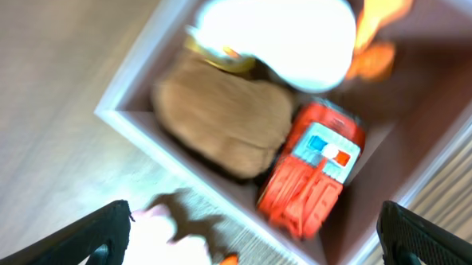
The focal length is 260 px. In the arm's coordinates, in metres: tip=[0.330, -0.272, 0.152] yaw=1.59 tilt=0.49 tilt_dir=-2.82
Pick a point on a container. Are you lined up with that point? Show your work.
Container: at (415, 108)
Going straight down, the gripper lands at: (274, 170)
Offset right in the image ≈ 0.120 m
Offset up in the image ≈ 0.049 m
Image right, in the arm's axes = (cos(yaw), sin(yaw)) = (cos(1.59), sin(1.59)) = (-0.019, 1.000)
Image up, in the arm's axes = (-sin(yaw), cos(yaw)) = (-1.000, -0.019)
Move = offset right × image right + offset up × image up = 0.120 × (-0.019, 1.000) + 0.049 × (-1.000, -0.019) = (-0.051, 0.119) m
Goal = tip + move = (0.330, -0.272) + (-0.051, 0.119) = (0.279, -0.153) m
Length of the move = √((-0.051)² + 0.119²) = 0.129 m
Lined up (within 0.02 m)? 0.129 ≥ 0.02, so no
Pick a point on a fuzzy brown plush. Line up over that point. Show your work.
Fuzzy brown plush: at (224, 112)
Going straight down, the gripper lands at: (274, 170)
Offset right in the image ≈ -0.036 m
Offset up in the image ≈ 0.042 m
Image right, in the arm's axes = (cos(yaw), sin(yaw)) = (cos(1.59), sin(1.59)) = (-0.019, 1.000)
Image up, in the arm's axes = (-sin(yaw), cos(yaw)) = (-1.000, -0.019)
Move = offset right × image right + offset up × image up = -0.036 × (-0.019, 1.000) + 0.042 × (-1.000, -0.019) = (-0.041, -0.037) m
Goal = tip + move = (0.330, -0.272) + (-0.041, -0.037) = (0.289, -0.309) m
Length of the move = √((-0.041)² + (-0.037)²) = 0.055 m
Already lined up (within 0.02 m)? 0.055 ≥ 0.02, so no
